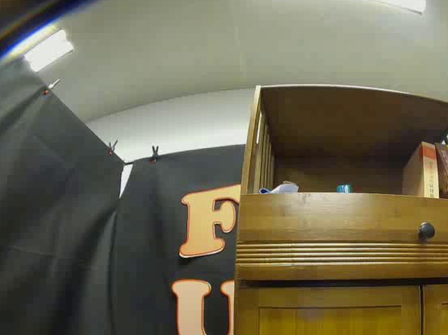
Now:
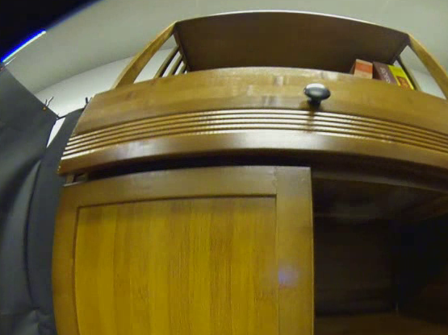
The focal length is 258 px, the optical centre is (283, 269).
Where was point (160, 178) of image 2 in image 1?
[325, 292]
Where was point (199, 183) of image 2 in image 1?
[356, 298]
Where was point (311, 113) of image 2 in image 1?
[421, 246]
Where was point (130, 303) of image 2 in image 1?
out of view
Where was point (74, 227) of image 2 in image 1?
[257, 321]
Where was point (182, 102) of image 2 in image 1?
[335, 231]
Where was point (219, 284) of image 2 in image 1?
out of view
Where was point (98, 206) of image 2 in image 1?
[277, 308]
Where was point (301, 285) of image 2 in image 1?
out of view
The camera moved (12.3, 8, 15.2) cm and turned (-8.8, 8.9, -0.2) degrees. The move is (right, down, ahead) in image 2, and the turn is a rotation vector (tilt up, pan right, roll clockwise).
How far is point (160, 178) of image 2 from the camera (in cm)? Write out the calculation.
Same point in image 1: (325, 292)
Lens distortion: too large to triangulate
Depth by eye ≈ 21.0 cm
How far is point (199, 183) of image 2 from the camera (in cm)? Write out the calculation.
Same point in image 1: (356, 298)
Lens distortion: too large to triangulate
Depth by eye ≈ 21.5 cm
